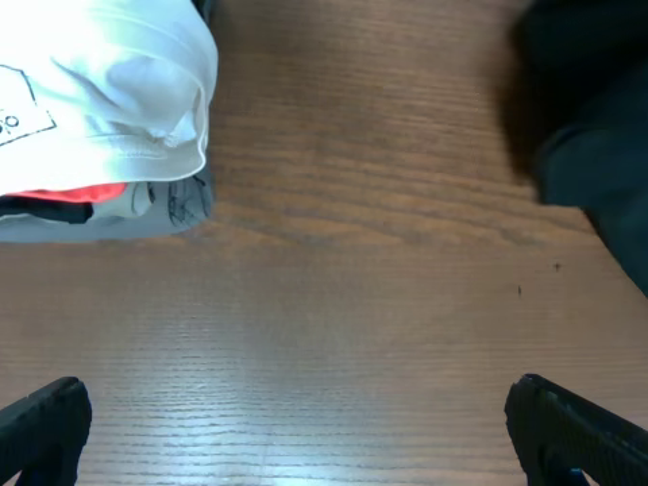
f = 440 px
Q1. distance camera the point at (405,423)
Give it in centimeters.
A1. Roughly 33.1cm.

Q2. Is the distance from the camera to the point at (354,347) greater than the distance to the point at (118,80)?
A2. Yes.

Q3. So is the point at (354,205) further from the camera than 20cm, would you say?
A3. Yes.

Q4. Let me know the depth of the point at (203,280). Give it in centimeters.
A4. Roughly 30.7cm.

Q5. How far away does the point at (3,27) sit from the point where this was shot? Give it in centimeters.
A5. Roughly 16.9cm.

Q6. What's the as-the-crow-flies distance from the point at (3,27) to the point at (405,423)? Give it in centimeters.
A6. Roughly 33.5cm.

Q7. What distance is the point at (467,235) from the camera at? Give it in centimeters.
A7. Roughly 34.8cm.

